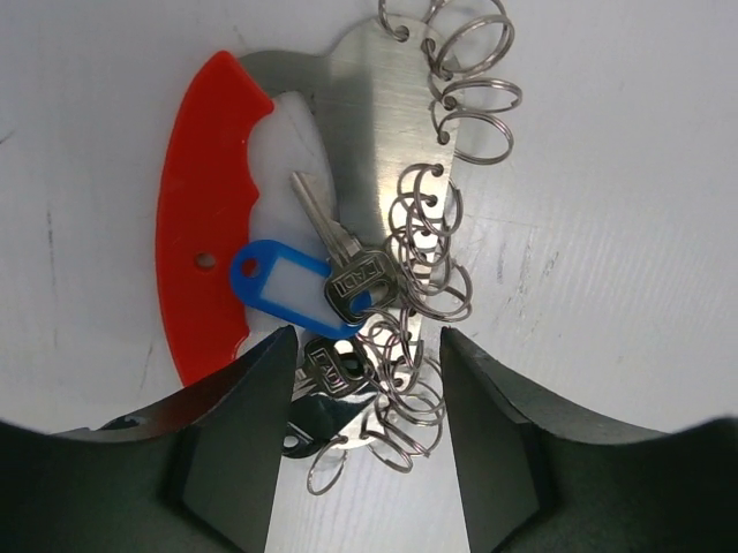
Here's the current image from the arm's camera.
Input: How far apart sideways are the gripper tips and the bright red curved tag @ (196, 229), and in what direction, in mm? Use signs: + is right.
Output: -50
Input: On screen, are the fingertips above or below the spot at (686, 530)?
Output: above
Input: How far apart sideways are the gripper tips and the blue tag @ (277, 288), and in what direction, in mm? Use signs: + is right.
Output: -28
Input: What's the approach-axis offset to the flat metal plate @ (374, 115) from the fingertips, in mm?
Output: 44
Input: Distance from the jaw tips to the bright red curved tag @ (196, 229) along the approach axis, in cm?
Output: 1.5
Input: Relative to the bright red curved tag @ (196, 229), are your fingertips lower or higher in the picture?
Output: lower
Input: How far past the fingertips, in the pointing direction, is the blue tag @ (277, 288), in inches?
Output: 0.3
